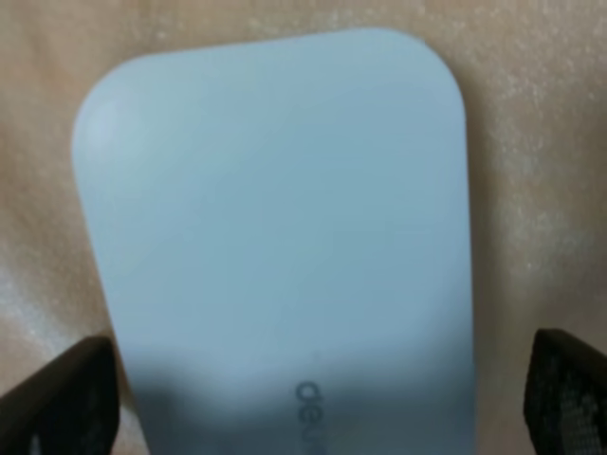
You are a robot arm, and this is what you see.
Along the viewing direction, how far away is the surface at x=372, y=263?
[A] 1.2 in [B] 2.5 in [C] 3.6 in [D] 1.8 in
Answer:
C
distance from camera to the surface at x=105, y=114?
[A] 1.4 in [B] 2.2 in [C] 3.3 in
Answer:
C
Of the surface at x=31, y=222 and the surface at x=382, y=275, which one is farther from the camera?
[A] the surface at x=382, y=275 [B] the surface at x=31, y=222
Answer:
B
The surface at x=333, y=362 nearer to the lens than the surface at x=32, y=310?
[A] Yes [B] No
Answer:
A
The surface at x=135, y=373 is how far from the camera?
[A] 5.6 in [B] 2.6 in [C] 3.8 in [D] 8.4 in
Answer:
C
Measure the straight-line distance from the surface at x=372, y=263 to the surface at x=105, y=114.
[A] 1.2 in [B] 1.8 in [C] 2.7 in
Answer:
B
